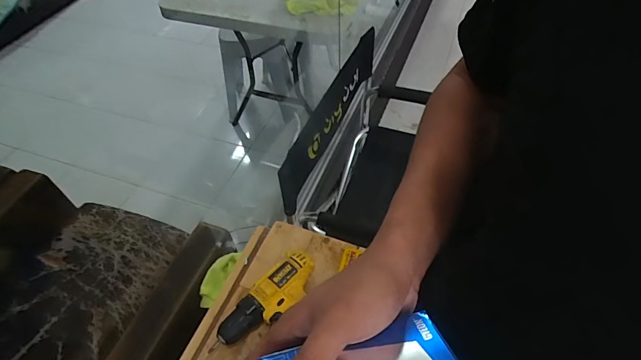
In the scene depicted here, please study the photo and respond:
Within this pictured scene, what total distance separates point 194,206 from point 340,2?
3.422 feet

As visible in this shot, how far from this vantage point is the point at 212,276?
0.990 meters

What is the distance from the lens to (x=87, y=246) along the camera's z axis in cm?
123.4

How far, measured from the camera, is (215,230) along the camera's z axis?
103.8cm

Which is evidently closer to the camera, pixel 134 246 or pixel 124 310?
pixel 124 310

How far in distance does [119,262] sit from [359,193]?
81.5 cm

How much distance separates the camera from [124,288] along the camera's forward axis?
1131mm

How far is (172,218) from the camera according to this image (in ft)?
5.657

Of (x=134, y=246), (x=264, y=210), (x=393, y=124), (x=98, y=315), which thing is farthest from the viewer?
(x=393, y=124)

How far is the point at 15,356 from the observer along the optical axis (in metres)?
1.007

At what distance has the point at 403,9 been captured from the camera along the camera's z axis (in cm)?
219.5

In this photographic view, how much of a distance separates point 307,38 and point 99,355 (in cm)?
115.7

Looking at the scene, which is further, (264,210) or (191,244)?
(264,210)

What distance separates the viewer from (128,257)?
1.198 m

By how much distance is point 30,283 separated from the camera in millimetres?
1165

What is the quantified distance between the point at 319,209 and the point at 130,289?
2.084 feet

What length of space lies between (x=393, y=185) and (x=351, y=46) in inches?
56.63

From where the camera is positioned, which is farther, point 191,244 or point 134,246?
point 134,246

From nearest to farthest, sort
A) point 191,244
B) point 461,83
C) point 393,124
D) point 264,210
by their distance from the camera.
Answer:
point 461,83
point 191,244
point 264,210
point 393,124

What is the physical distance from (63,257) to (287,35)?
3.438ft

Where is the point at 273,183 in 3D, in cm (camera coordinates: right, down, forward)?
(-20.5, 1.4, 167.8)

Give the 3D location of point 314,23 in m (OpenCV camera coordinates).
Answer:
(-0.019, -0.541, 1.316)

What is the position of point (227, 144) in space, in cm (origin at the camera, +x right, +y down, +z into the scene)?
(-54.5, -20.6, 222.5)
